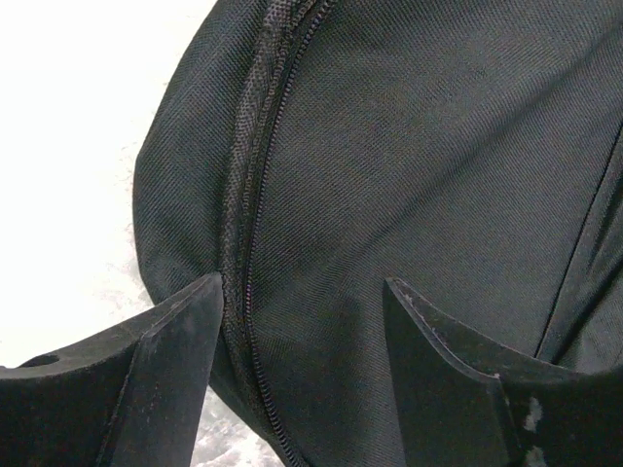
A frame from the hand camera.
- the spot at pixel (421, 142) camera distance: 14.5 cm
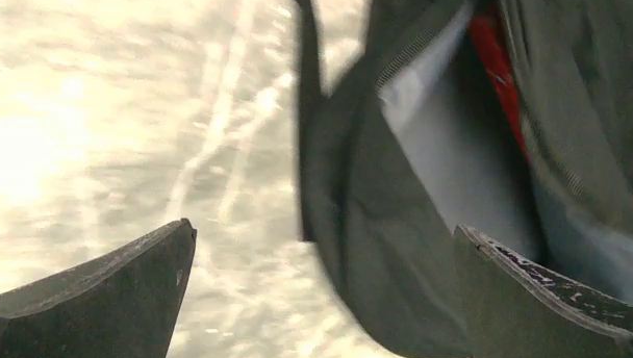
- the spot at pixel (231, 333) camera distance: 28.5 cm
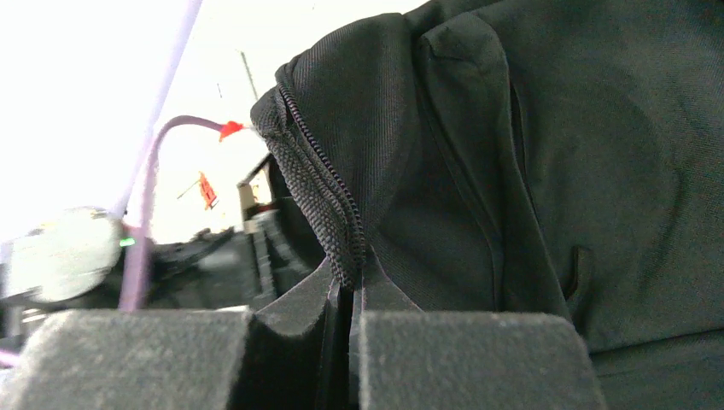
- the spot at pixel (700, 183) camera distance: 23.3 cm
